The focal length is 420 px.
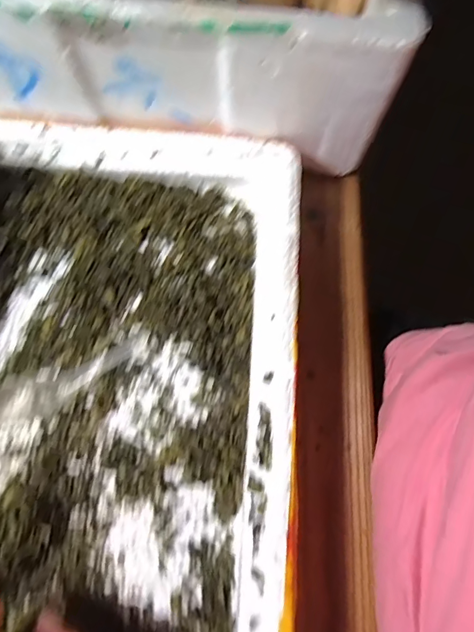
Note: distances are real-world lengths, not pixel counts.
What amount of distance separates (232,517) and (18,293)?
0.236 metres

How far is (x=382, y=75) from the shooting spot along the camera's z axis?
10.41 inches

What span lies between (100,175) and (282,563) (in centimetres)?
31.9

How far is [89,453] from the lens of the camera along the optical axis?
1.060ft

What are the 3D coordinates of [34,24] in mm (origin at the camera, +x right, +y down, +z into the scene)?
(-128, -187, 249)

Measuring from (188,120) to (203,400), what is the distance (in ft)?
0.746

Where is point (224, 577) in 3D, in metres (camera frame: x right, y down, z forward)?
(-0.006, 0.165, 0.304)

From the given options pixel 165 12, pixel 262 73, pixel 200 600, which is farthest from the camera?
pixel 200 600

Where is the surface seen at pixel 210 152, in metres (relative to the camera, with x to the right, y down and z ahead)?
(-0.022, -0.144, 0.344)

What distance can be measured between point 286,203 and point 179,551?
260 millimetres

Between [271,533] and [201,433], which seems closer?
[271,533]

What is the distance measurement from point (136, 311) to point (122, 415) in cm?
7.7

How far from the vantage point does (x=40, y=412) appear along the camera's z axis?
32.8 centimetres

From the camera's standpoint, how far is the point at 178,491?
317 mm

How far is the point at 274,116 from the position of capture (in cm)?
31.6

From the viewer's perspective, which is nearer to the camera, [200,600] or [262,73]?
[262,73]

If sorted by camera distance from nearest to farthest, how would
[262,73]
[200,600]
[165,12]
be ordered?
1. [165,12]
2. [262,73]
3. [200,600]

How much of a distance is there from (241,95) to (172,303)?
172 mm

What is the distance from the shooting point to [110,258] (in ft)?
1.131

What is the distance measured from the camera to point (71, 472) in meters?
0.319

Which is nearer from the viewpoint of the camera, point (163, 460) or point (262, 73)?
point (262, 73)

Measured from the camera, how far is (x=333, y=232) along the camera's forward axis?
38.7 centimetres

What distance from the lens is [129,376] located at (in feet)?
1.096
